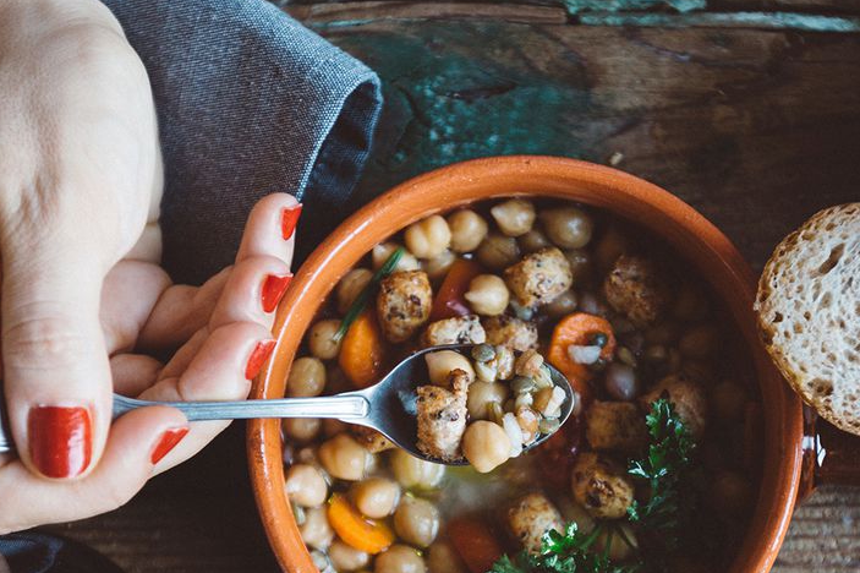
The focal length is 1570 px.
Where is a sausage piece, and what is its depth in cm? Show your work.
Location: (442, 418)
Edge pixels: (436, 458), (456, 369)
Span in pixels = √((456 - 436)² + (458 - 369)²) = 91 px
Physical span ≈ 2.3 cm
Depth = focal length × physical span / span in pixels = 1570 × 2.3 / 91 = 39.7 cm
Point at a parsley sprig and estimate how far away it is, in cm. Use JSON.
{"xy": [591, 546], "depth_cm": 40.9}
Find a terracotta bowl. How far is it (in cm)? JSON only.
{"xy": [704, 265], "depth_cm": 40.4}
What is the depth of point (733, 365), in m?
0.42
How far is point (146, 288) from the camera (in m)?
0.41
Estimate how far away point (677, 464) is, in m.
0.41
